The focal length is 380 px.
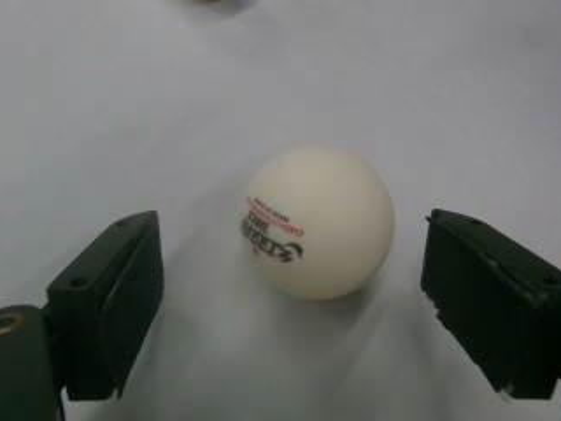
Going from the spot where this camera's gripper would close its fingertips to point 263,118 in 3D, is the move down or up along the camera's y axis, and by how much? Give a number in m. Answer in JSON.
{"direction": "up", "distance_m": 0.043}

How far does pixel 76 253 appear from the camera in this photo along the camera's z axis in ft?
0.350

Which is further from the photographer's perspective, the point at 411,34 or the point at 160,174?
the point at 411,34

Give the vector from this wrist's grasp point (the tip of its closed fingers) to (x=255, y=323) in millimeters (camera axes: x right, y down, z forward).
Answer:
(-9, 24, -8)

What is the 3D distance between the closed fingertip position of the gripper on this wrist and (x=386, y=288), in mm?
35

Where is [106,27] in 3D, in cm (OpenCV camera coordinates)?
(-7.6, -8.0, 16.1)

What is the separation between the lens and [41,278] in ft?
0.332

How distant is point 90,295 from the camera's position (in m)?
0.059

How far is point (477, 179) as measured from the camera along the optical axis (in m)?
0.151

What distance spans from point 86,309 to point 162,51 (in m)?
0.132

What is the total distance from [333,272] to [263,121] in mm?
79

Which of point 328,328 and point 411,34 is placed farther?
point 411,34

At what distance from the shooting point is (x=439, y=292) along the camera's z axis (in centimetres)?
9.1

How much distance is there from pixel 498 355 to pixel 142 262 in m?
0.071

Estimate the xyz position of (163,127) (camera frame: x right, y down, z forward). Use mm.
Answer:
(-43, -31, 137)

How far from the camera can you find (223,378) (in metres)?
0.097

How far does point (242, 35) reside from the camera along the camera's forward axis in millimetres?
174

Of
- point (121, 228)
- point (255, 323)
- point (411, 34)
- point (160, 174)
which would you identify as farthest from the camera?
point (411, 34)

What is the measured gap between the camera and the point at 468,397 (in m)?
0.106

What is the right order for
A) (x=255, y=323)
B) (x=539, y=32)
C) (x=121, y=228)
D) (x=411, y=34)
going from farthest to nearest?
(x=539, y=32) > (x=411, y=34) > (x=255, y=323) > (x=121, y=228)

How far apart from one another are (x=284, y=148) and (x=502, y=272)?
0.088 metres

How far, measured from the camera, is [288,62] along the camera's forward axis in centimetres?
16.9

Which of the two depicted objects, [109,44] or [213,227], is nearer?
[213,227]

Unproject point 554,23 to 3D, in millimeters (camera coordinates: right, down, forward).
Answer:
(159, -109, 231)

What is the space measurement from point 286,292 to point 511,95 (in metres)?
0.158

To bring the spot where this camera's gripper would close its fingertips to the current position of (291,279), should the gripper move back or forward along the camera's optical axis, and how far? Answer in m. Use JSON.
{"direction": "back", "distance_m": 0.025}

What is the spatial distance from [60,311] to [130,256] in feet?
0.056
